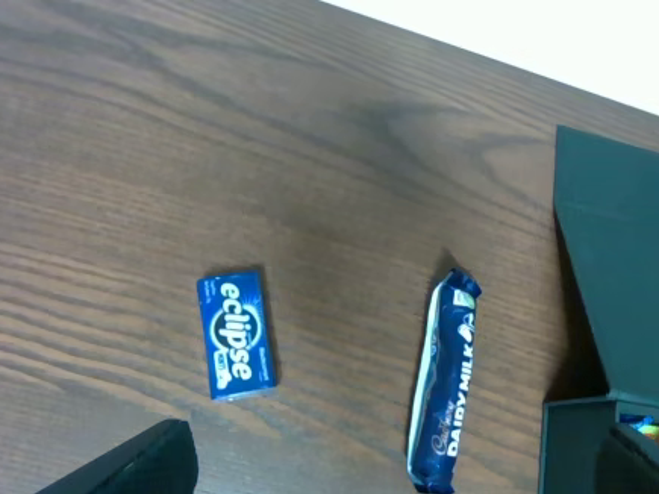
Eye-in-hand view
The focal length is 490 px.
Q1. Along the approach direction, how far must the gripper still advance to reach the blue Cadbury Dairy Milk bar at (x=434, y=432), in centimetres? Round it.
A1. 17cm

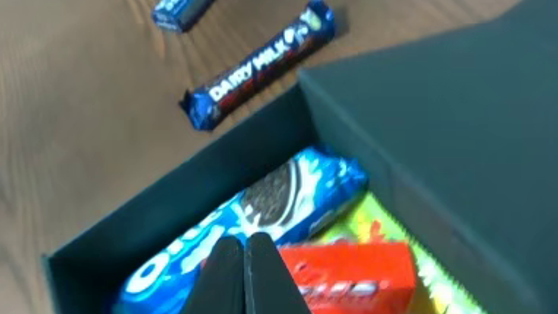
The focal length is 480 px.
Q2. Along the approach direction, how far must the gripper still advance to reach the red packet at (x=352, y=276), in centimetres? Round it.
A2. 10cm

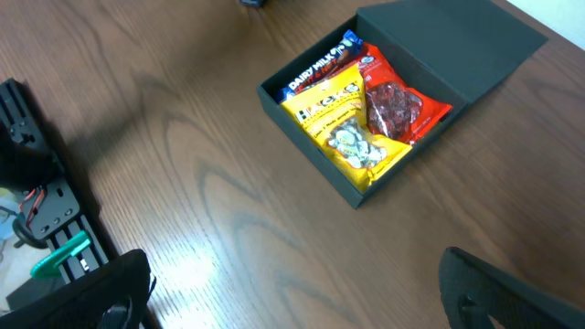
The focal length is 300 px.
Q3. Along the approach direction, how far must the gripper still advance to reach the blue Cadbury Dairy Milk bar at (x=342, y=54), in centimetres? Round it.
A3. 36cm

